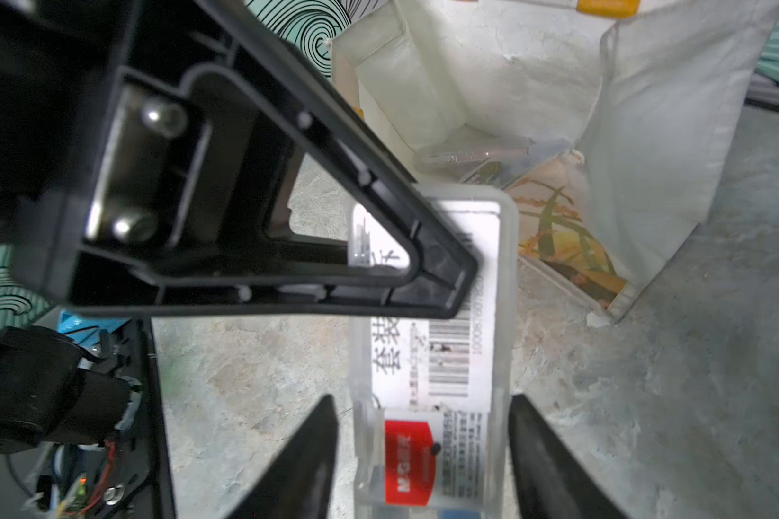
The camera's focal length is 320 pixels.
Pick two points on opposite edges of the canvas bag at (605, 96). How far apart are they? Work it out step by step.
Physical size: about 28.2 cm
Edges: (377, 10), (729, 143)
Apparent size = sqrt((729 - 377)^2 + (143 - 10)^2) = 376 px
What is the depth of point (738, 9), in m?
0.147
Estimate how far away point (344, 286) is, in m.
0.078
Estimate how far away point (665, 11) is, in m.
0.151
